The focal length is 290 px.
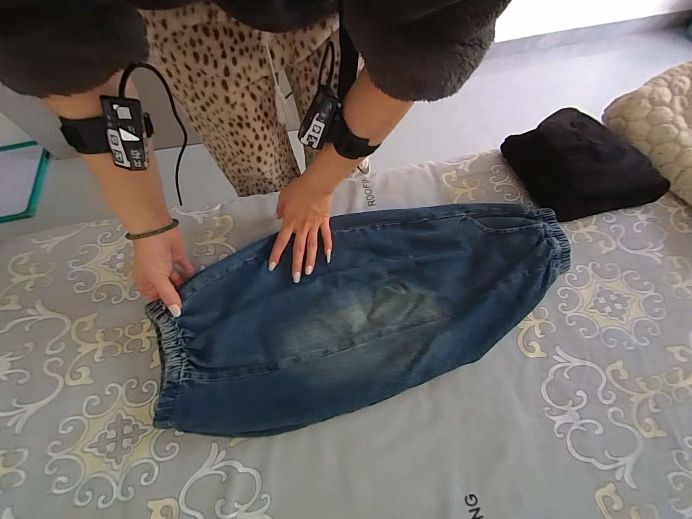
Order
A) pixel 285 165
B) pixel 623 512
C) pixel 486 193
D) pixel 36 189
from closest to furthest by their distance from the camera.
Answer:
pixel 623 512 → pixel 486 193 → pixel 285 165 → pixel 36 189

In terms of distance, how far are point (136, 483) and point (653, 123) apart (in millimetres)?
1094

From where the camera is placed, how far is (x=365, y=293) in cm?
49.1

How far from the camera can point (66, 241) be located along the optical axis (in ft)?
1.698

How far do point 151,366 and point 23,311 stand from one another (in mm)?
227

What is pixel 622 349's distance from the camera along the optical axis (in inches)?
18.47

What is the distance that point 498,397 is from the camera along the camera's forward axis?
1.425 ft

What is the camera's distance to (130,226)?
0.369m

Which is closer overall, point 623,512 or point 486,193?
point 623,512

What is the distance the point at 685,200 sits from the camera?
575 mm

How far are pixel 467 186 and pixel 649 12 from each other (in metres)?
1.816

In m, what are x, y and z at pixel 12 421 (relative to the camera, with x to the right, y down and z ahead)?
(-0.461, 0.223, 0.401)

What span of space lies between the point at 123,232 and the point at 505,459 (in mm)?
718

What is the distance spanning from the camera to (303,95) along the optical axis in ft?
1.848

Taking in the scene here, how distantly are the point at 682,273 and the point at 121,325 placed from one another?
974mm

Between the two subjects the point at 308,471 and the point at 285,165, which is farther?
the point at 285,165

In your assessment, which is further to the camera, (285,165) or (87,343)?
(285,165)

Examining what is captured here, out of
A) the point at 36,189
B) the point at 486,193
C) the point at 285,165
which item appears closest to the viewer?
the point at 486,193

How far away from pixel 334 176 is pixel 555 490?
526mm

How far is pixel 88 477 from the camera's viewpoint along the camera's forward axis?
391 millimetres

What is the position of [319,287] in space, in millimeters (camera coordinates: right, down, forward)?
(-45, 48, 494)

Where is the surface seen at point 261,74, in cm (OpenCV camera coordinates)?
(-13.7, -30.0, 47.0)

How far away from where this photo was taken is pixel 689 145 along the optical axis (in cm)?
56.5
